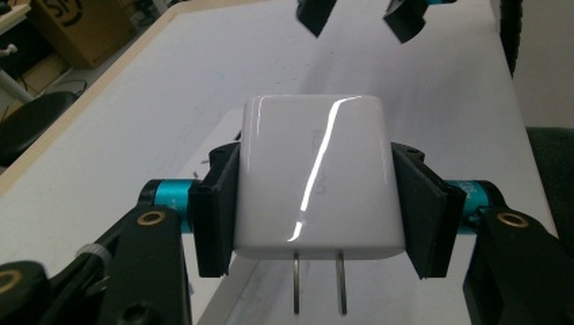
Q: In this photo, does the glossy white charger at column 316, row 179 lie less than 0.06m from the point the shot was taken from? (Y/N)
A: N
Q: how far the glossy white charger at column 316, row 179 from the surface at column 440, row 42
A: 30.3cm
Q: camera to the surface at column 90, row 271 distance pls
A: 6.4cm
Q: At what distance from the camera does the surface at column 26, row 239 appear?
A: 27.6cm
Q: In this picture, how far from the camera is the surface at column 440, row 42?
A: 31.4cm
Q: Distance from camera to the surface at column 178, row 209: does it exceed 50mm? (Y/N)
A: Y
